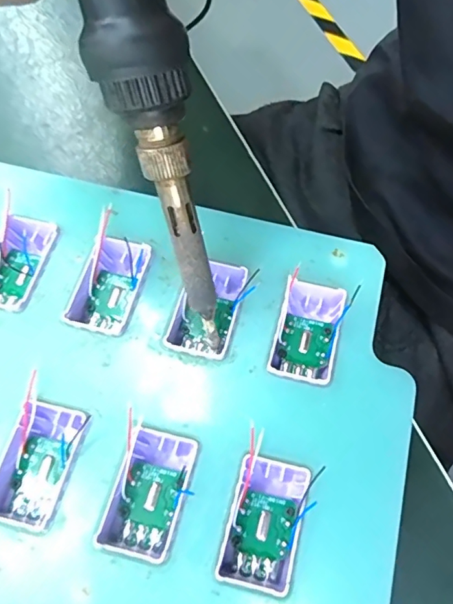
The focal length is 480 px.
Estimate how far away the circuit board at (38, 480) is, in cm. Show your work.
Opposite edges: (49, 437), (24, 523)
Real span ≈ 2.5 cm
Span in the image = √((49 − 24)² + (523 − 437)²) = 90 px
Distance from the camera = focal length × real span ÷ span in the image = 480 × 2.5 ÷ 90 = 13.3 cm
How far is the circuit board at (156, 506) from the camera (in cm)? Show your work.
Opposite edges: (158, 466), (138, 549)
Real span ≈ 2.4 cm
Span in the image = √((158 − 138)² + (549 − 466)²) = 85 px
Distance from the camera = focal length × real span ÷ span in the image = 480 × 2.4 ÷ 85 = 13.6 cm
